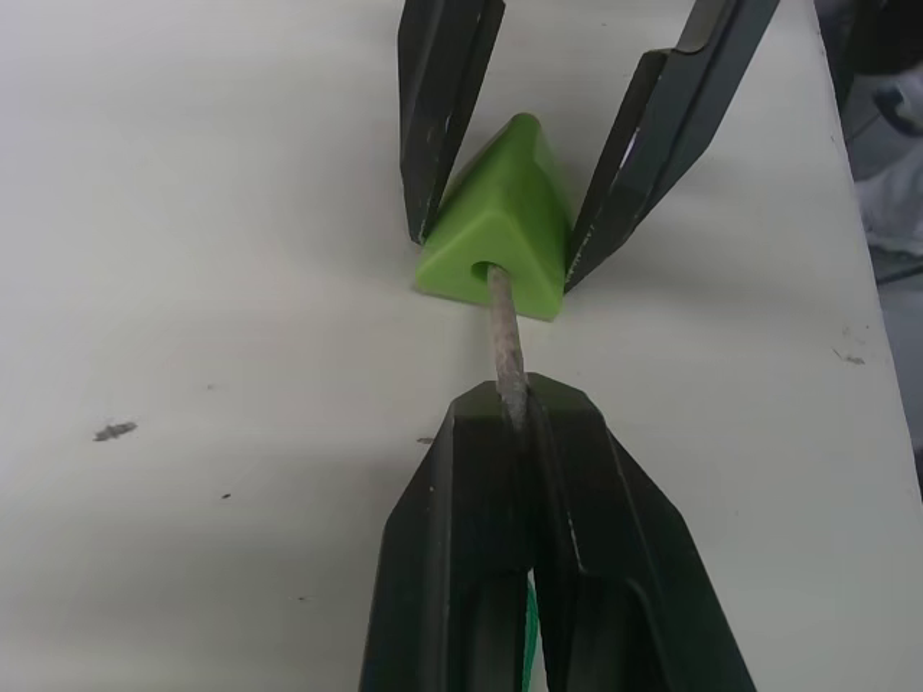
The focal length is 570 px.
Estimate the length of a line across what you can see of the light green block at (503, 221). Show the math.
Actual span: about 4.2 cm
Edges: (485, 303), (527, 114)
Apparent span = sqrt((527 - 485)^2 + (303 - 114)^2) = 194 px
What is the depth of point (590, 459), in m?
0.068
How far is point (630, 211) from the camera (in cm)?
10.6
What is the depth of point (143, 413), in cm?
11.0
